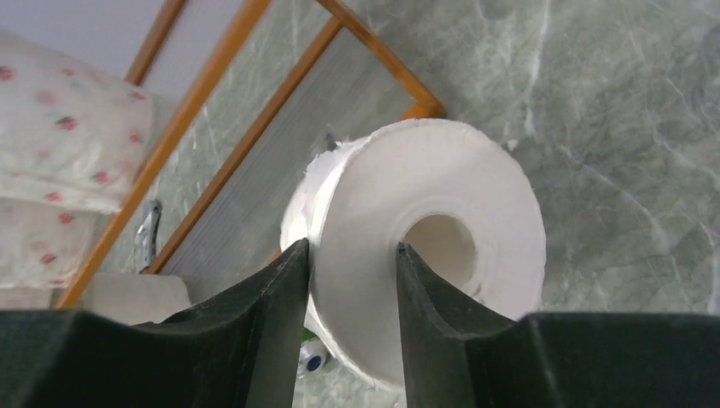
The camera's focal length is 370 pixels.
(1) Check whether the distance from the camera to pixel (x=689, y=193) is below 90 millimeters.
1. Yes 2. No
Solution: 2
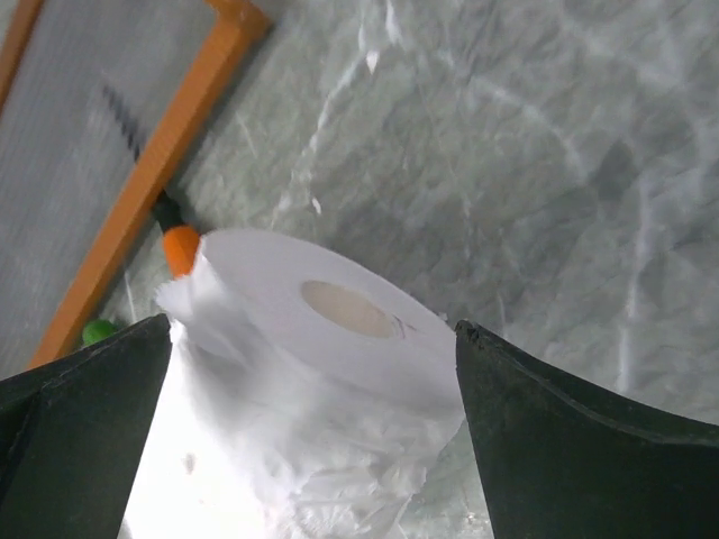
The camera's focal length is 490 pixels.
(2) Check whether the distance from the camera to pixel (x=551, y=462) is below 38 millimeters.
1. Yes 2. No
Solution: 2
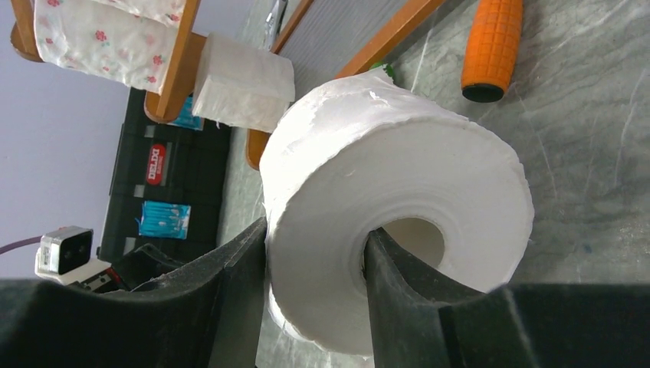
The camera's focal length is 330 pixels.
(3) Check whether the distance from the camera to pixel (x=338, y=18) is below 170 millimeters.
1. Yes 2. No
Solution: 2
